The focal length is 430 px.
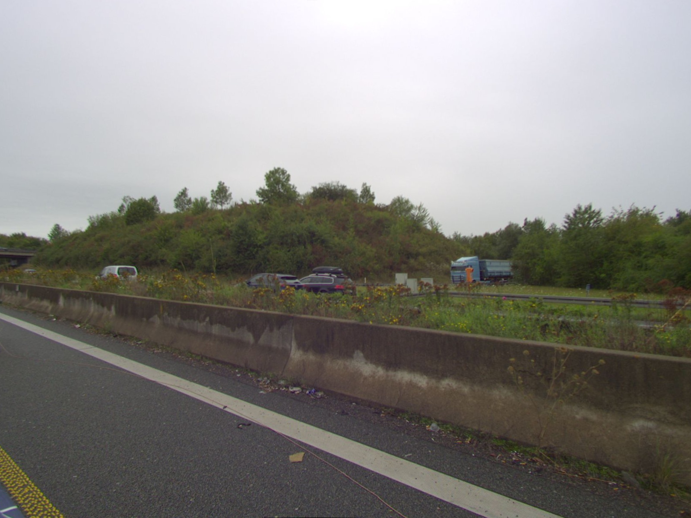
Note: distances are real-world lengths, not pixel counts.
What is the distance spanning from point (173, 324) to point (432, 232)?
229 ft

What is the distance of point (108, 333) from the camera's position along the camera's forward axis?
8.74 m

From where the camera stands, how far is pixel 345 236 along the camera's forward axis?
217 feet

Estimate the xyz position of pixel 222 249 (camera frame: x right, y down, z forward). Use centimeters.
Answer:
(-1721, -127, 5921)

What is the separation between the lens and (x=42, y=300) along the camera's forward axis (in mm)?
13000

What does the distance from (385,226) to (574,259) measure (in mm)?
36987

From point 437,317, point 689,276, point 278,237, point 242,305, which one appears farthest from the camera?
point 278,237

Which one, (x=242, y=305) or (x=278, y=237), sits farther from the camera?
(x=278, y=237)

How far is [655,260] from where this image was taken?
3087 centimetres

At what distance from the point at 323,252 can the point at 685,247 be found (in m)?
38.7

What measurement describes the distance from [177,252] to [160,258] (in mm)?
4330

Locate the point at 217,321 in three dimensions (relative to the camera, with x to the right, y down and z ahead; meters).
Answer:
(-1.98, 0.94, 6.55)

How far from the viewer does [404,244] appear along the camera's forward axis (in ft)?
217

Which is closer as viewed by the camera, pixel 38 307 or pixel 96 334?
pixel 96 334

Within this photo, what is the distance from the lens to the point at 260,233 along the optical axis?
5938cm

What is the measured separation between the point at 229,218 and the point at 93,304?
6052cm

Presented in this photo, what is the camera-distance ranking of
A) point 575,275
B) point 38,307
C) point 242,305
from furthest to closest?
1. point 575,275
2. point 38,307
3. point 242,305

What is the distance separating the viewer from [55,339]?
8268 mm

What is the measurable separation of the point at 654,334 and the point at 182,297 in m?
7.01

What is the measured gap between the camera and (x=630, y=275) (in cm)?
3280

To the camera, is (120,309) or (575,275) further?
(575,275)

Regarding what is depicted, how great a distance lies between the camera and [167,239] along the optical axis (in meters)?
67.8

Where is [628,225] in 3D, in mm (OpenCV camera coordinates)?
(23895, -2764, 38399)
